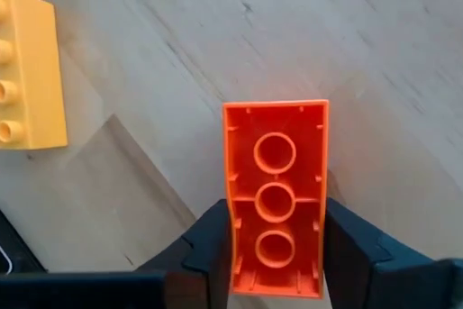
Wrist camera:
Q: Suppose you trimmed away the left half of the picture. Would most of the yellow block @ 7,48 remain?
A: no
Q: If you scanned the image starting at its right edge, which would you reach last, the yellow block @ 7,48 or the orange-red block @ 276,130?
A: the yellow block
